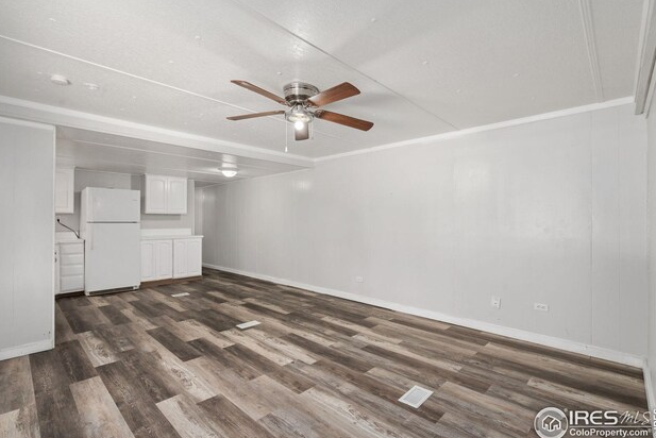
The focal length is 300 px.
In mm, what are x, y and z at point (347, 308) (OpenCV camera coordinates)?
(289, 1368, 4628)

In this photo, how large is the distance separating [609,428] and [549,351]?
123cm

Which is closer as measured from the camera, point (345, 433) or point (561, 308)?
point (345, 433)

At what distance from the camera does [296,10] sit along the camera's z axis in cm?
165

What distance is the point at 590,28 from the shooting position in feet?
5.99

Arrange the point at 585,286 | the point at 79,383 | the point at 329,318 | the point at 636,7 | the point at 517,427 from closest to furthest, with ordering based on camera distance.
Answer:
1. the point at 636,7
2. the point at 517,427
3. the point at 79,383
4. the point at 585,286
5. the point at 329,318

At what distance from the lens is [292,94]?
2535 mm

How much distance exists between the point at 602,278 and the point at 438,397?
6.82 feet

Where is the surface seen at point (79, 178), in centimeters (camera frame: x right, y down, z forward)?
(-482, -79, 585)

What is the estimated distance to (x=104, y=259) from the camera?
17.4ft

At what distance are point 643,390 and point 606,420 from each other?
664mm

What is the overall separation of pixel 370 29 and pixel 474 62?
2.96 ft

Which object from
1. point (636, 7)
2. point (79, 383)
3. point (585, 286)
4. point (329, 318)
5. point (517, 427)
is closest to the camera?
point (636, 7)

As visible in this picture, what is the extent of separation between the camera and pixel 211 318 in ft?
13.5

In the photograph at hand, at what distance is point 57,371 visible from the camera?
2.61 metres

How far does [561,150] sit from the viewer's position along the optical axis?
3.23 metres

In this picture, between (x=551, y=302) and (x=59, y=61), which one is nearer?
(x=59, y=61)

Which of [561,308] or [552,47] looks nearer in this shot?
[552,47]

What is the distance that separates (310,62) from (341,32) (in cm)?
40

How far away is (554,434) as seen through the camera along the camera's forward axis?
1.93 m

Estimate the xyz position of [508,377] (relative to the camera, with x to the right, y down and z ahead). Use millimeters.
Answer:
(1538, 1355, 2603)

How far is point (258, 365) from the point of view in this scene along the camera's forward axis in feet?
9.15

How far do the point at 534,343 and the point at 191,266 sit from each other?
627cm
